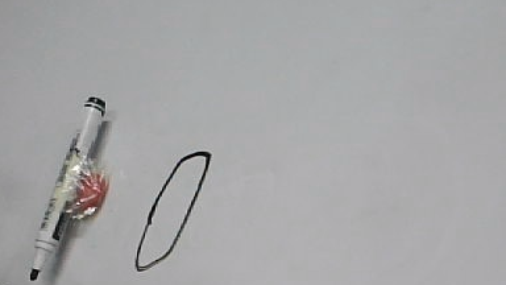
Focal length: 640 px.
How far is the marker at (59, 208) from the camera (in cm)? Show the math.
Real size ≈ 13.7 cm
Edges: (33, 280), (99, 100)
Size in the image = sqrt((99 - 33)^2 + (280 - 100)^2) = 192 px
Distance from the camera = focal length * real size / size in the image = 640 * 13.7 / 192 = 45.7 cm
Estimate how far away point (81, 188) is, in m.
0.449
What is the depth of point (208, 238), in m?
0.385
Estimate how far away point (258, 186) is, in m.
0.377
